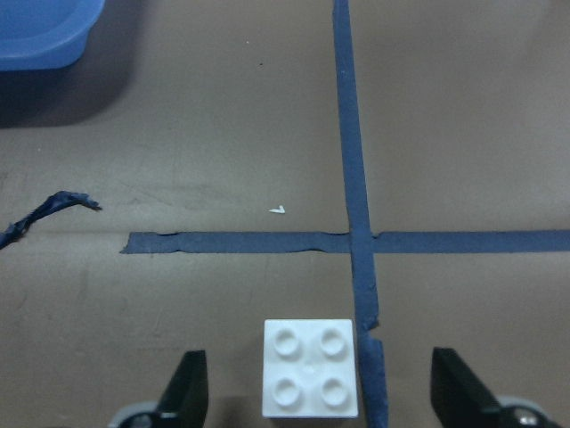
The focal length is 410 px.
In this image, the depth of the tray seen at (44, 36) is roughly twenty centimetres.
From the camera's viewpoint, the farther of the spot at pixel (141, 26) and the spot at pixel (386, 218) is the spot at pixel (141, 26).
Between the spot at pixel (406, 251) and the spot at pixel (244, 43), the one closer to the camera is the spot at pixel (406, 251).
The camera's distance to the spot at pixel (265, 73) comes out to twenty-three centimetres.
Ranking the spot at pixel (153, 339) and the spot at pixel (145, 24) by depth, the farther comes out as the spot at pixel (145, 24).
